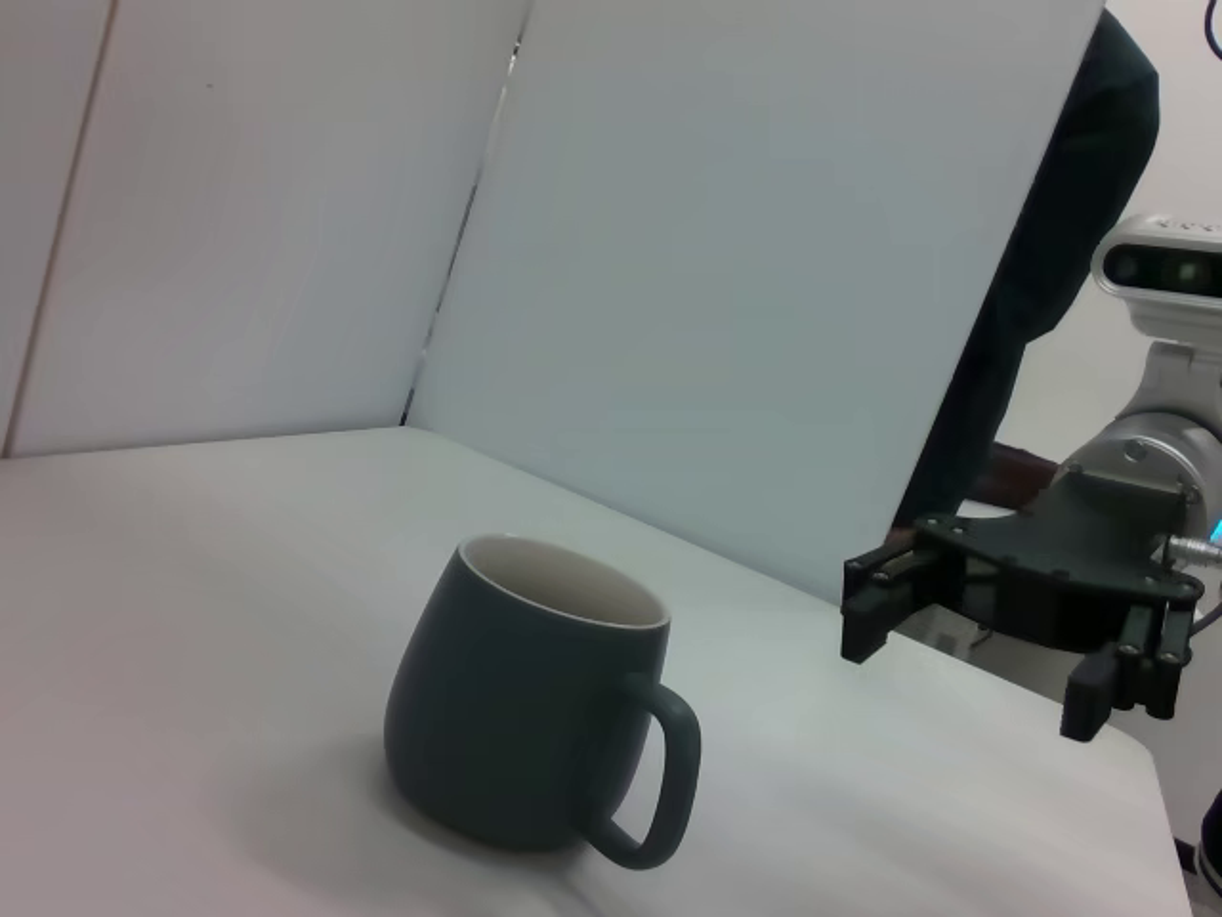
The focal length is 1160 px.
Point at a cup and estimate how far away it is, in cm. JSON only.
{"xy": [527, 698], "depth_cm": 38.5}
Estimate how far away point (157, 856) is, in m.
0.337
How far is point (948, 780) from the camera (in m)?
0.600
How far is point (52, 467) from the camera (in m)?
0.613
